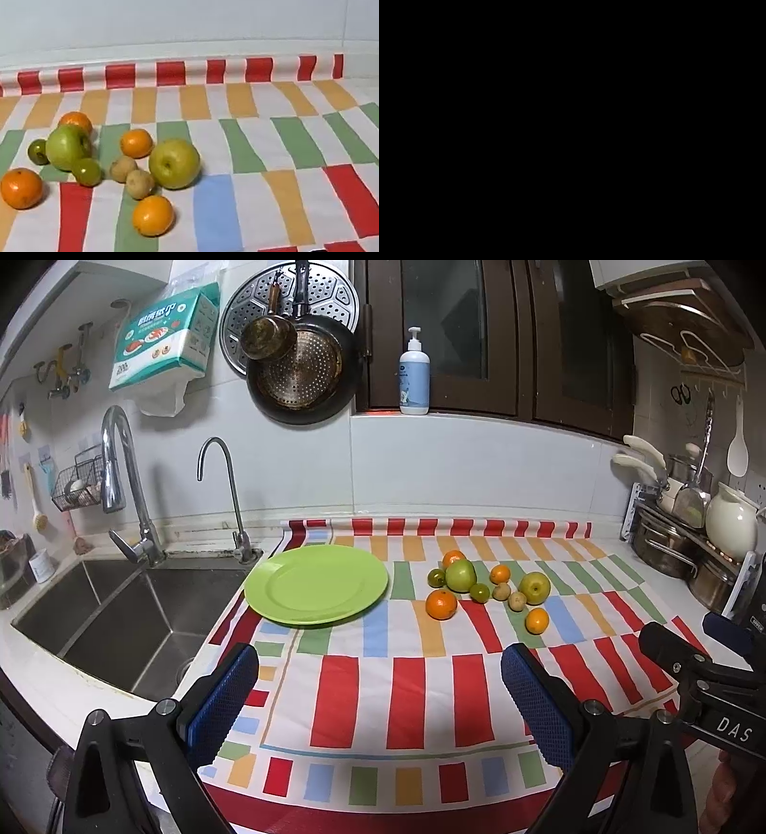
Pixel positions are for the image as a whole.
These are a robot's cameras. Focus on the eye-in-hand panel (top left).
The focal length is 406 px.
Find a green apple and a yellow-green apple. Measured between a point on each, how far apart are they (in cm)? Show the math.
Green apple: pixel (69, 147), depth ≈ 41.2 cm
Yellow-green apple: pixel (175, 163), depth ≈ 37.5 cm
Offset in the image plane ≈ 10.4 cm
Depth offset = 41.2 − 37.5 = 3.7 cm
Total distance = √(offset in the image plane² + depth offset²) = √(10.4² + 3.7²) = 11.0 cm
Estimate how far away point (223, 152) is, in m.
0.44
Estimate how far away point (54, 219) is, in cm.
36.8
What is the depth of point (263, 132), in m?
0.47
